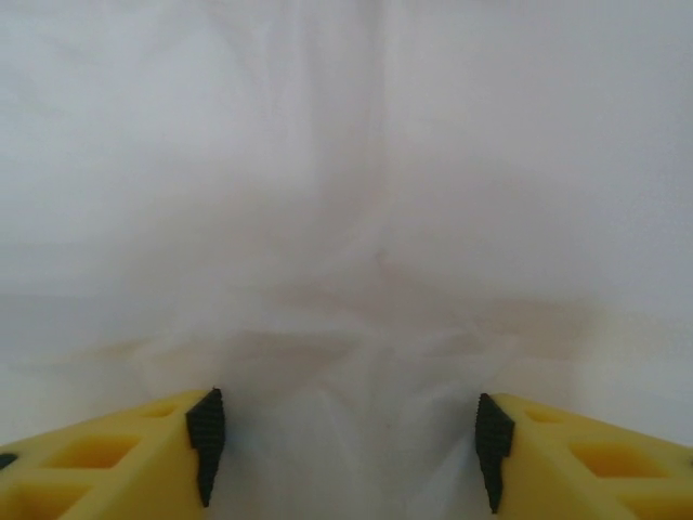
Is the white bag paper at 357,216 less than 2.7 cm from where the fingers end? nope
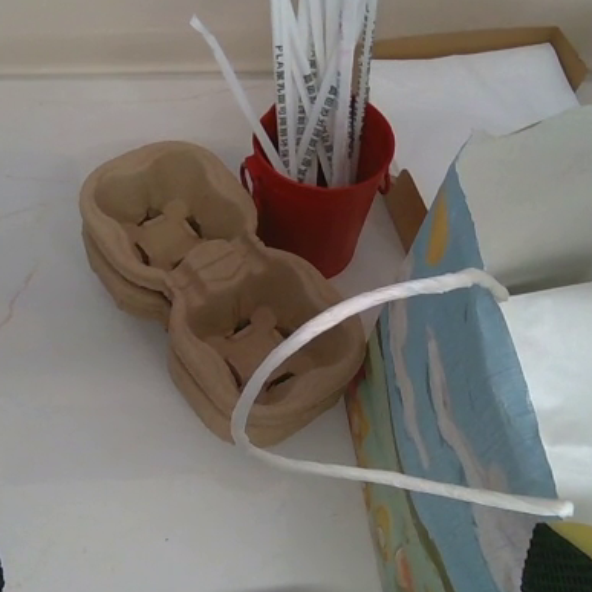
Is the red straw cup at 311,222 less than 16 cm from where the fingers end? nope
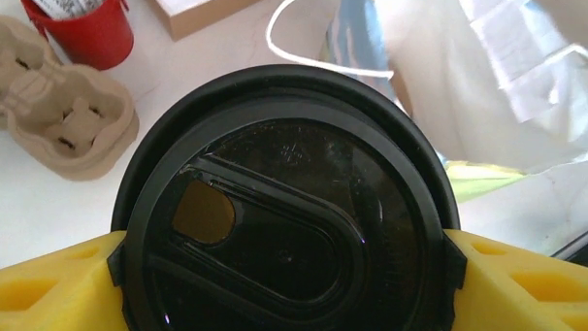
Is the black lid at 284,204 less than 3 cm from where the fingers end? yep
